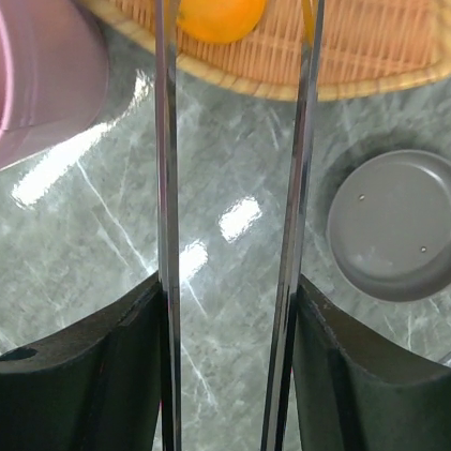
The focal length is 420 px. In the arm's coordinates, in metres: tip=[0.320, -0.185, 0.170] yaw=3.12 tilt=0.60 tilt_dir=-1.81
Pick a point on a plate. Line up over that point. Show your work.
Plate: at (378, 34)
Going straight down, the gripper lands at: (209, 189)
Error right in the picture ≈ 0.108 m
Error up in the picture ≈ 0.102 m
Picture right, in the arm's axes = (cos(yaw), sin(yaw)) = (cos(3.12), sin(3.12)) = (-1.000, 0.022)
Picture up, in the arm's axes = (-sin(yaw), cos(yaw)) = (-0.022, -1.000)
Move = error right * picture right + error up * picture up = 0.108 * (-1.000, 0.022) + 0.102 * (-0.022, -1.000) = (-0.110, -0.100) m
Goal = tip + move = (0.320, -0.185) + (-0.110, -0.100) = (0.210, -0.285) m
Length of the move = sqrt((-0.110)^2 + (-0.100)^2) = 0.149 m
Lined up to begin with (within 0.02 m)? 0.149 >= 0.02, so no
